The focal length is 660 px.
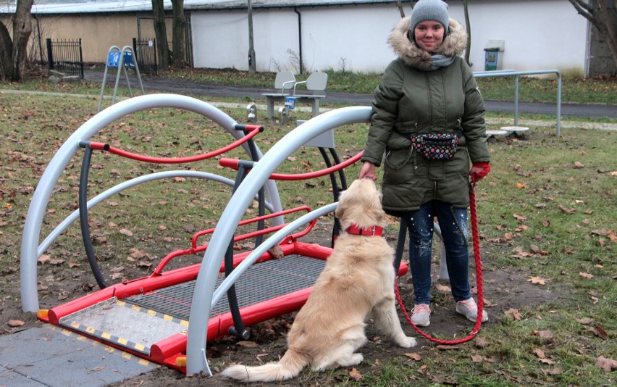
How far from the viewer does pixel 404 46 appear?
3725 mm

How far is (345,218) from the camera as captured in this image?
366 centimetres

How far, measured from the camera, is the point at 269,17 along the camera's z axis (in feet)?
101

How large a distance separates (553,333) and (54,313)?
3.10 m

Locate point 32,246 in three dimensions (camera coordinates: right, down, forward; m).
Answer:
(-1.84, 0.35, 4.41)

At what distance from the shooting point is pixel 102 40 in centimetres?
3656

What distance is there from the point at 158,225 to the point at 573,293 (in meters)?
3.87

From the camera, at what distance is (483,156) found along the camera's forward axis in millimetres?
3889

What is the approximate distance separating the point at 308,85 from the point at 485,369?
10615 millimetres

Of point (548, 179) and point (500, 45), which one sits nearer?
point (548, 179)

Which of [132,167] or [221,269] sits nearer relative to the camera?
[221,269]

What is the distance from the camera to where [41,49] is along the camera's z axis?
30.6m

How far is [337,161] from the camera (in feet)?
17.3

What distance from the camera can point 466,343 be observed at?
12.6 ft

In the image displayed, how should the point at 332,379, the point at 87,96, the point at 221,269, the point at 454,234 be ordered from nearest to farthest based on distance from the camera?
the point at 332,379
the point at 454,234
the point at 221,269
the point at 87,96

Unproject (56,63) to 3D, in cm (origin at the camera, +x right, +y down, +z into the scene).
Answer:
(-1006, -518, 2638)

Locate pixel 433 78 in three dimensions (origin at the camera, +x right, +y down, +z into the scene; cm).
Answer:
(72, -66, 379)

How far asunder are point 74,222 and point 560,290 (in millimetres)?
4622

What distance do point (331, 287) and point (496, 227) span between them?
3324 millimetres

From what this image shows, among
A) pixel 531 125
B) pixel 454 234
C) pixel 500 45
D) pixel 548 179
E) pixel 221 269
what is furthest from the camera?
pixel 500 45

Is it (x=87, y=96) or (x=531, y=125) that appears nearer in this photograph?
(x=531, y=125)

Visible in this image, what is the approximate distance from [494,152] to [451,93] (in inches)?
263

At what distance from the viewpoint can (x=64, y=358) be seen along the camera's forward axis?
3793mm
